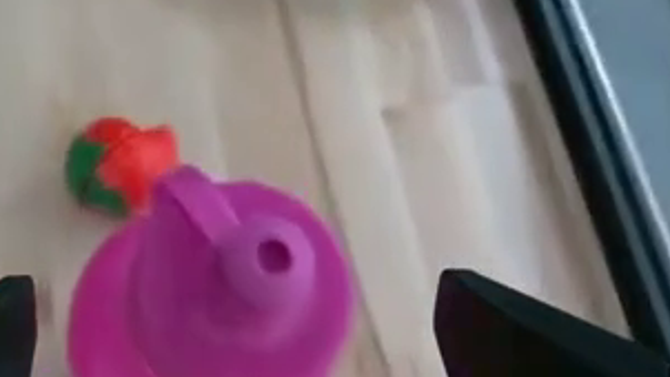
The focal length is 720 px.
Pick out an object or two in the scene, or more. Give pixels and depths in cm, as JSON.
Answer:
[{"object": "pink bottle", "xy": [211, 318], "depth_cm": 13.5}]

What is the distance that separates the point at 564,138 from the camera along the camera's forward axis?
0.417m

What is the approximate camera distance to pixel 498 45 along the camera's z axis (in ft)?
1.405

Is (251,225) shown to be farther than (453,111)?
No

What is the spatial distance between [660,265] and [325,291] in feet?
0.933

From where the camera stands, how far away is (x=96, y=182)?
0.291 metres

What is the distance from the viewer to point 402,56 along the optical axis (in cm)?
40.6

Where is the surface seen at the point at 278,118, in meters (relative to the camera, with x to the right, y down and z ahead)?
(-0.030, -0.035, 0.368)

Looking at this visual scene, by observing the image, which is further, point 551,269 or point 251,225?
point 551,269

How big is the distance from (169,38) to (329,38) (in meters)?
0.086

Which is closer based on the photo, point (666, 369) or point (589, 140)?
point (666, 369)

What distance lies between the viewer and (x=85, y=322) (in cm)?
17.3

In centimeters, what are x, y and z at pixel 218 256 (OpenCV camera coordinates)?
(-2.2, 1.3, 13.4)

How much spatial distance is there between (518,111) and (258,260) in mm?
309

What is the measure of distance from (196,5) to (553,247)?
8.64 inches

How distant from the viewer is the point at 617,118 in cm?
41.1

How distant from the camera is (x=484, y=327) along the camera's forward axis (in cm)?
9.9

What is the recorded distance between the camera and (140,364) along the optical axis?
15.8cm
